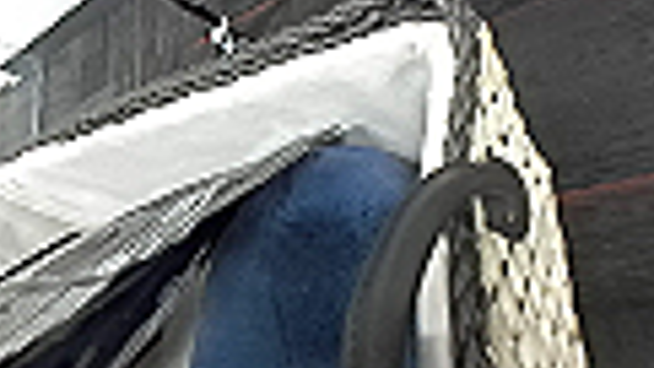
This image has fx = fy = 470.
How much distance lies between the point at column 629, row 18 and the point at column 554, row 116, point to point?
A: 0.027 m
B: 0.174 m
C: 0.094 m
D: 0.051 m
B: 0.174 m

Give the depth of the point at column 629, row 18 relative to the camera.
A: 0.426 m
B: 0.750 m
B: 0.750 m

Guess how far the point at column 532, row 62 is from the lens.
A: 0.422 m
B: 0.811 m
B: 0.811 m

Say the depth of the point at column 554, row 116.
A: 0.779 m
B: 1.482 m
A: 0.779 m

